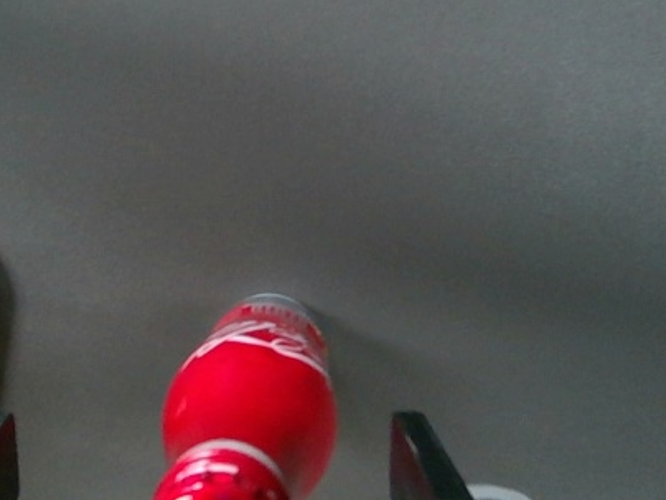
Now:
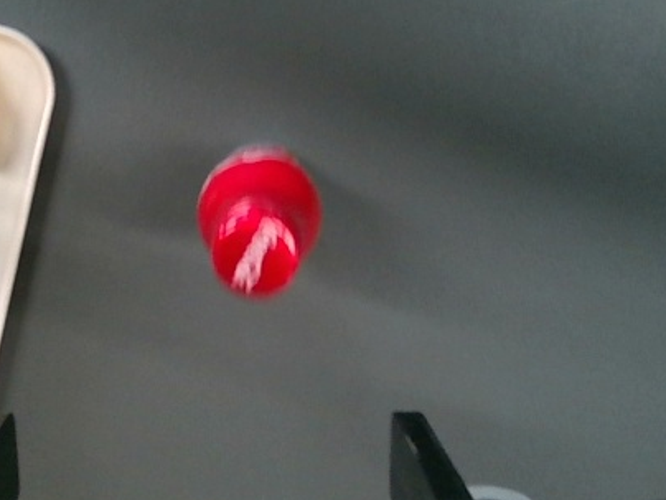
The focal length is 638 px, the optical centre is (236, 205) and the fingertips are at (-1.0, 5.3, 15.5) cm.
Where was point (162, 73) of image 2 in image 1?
[120, 253]
